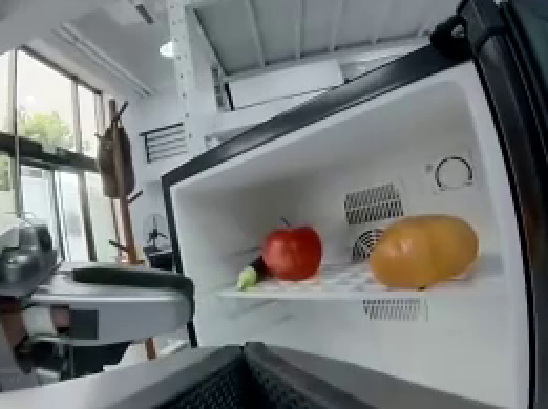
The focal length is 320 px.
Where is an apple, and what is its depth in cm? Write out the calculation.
Position in the image: (292, 252)
Opposite edges: (263, 253), (320, 253)
Span in pixels = 320 - 263 = 57 px
Actual span ≈ 7.3 cm
Depth = focal length · actual span / span in pixels = 320 · 7.3 / 57 = 41.0 cm
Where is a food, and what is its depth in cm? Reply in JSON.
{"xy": [423, 252], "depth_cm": 23.2}
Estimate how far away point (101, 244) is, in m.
5.39
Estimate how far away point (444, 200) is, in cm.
36.3
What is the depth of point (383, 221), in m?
0.42
